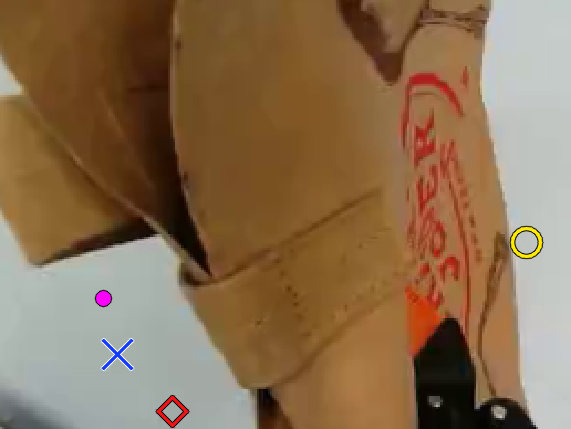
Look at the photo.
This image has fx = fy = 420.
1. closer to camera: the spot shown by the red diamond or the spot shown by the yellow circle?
the spot shown by the yellow circle
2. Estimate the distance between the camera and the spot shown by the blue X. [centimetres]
55.3 cm
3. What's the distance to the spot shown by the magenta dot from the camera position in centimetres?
54.3 cm
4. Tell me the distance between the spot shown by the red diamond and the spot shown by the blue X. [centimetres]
9.5 cm
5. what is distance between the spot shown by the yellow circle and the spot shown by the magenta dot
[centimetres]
49.4 cm
